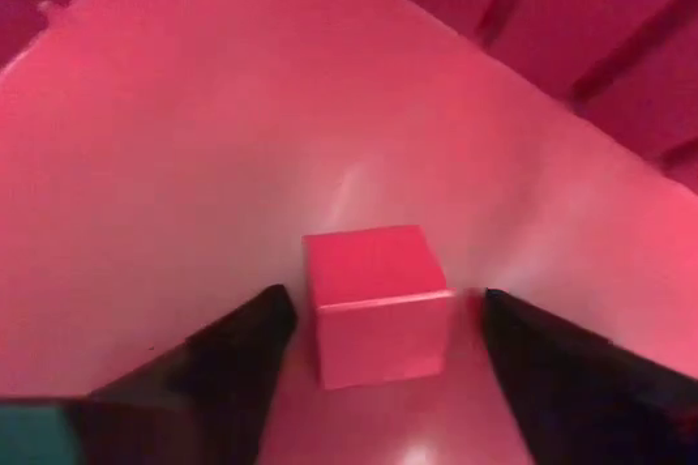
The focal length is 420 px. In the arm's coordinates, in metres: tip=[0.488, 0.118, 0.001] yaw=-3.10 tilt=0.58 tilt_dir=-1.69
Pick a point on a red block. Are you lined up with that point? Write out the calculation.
Red block: pixel (384, 301)
Spot straight below the gripper: (384, 307)
Gap right in the picture ~ -0.004 m
Gap up in the picture ~ 0.000 m
Picture right, in the arm's axes = (cos(yaw), sin(yaw)) = (cos(-3.10), sin(-3.10)) = (-0.999, -0.042)
Picture up, in the arm's axes = (-sin(yaw), cos(yaw)) = (0.042, -0.999)
Move = gap right * picture right + gap up * picture up = -0.004 * (-0.999, -0.042) + 0.000 * (0.042, -0.999) = (0.004, 0.000) m
New position = tip + move = (0.488, 0.118) + (0.004, 0.000) = (0.492, 0.118) m
Length of the move = sqrt(0.004**2 + 0.000**2) = 0.004 m
Lined up (within 0.02 m)? 0.004 < 0.02, so yes
